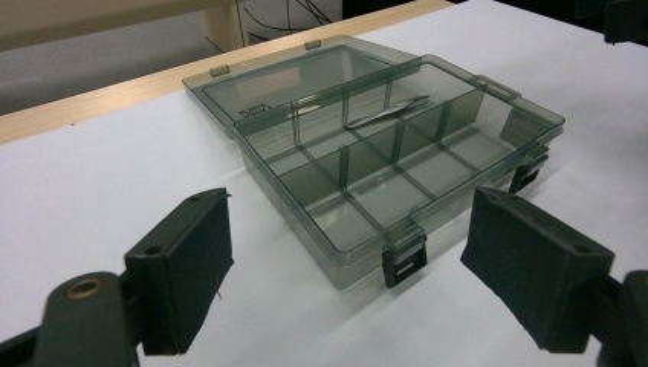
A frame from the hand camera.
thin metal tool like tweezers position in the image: (385, 110)
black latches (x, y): (405, 259)
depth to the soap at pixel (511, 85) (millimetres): can't see any soap
